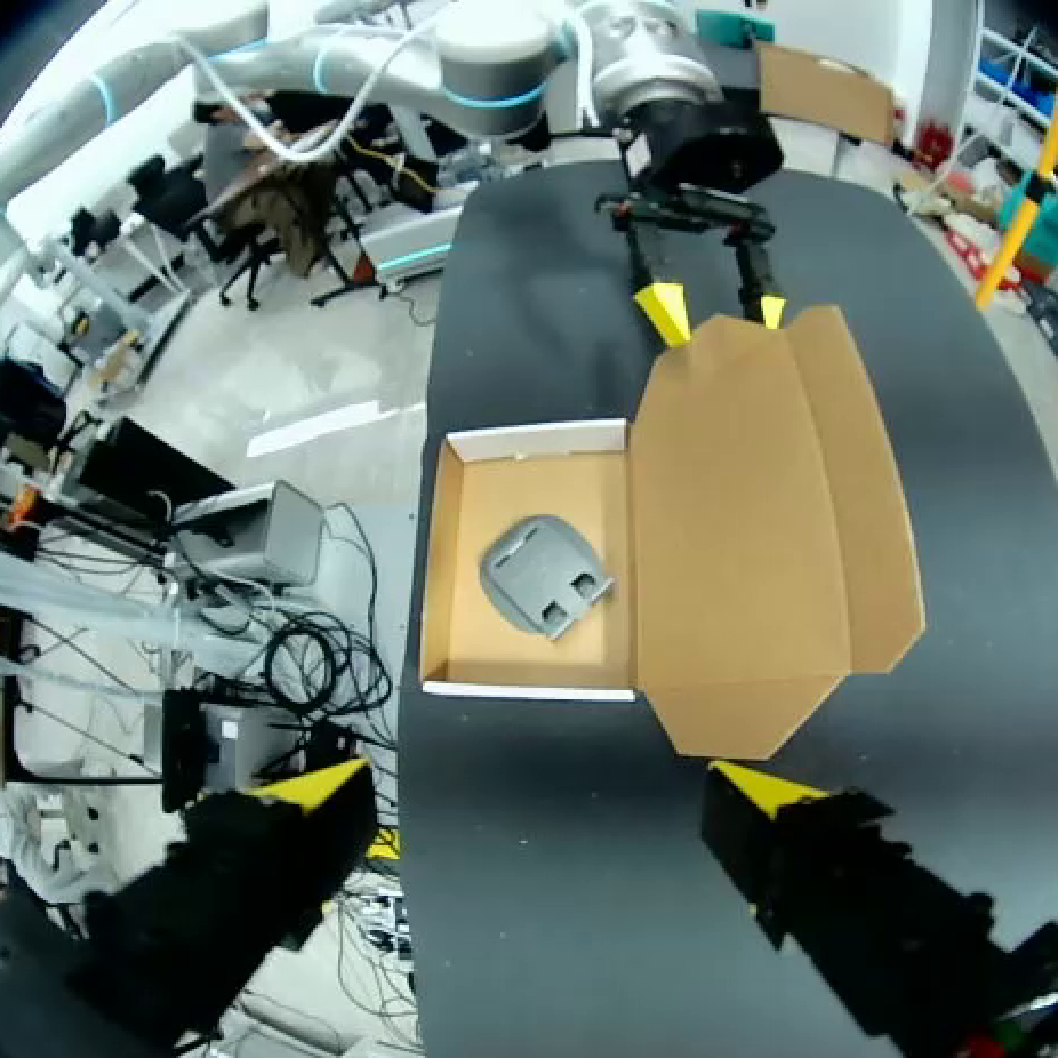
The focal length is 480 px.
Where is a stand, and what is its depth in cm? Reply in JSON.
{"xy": [547, 574], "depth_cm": 34.2}
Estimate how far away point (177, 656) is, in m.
1.013
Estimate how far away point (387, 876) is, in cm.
102.8
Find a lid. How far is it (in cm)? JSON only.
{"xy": [750, 535], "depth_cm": 23.4}
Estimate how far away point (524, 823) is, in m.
0.321
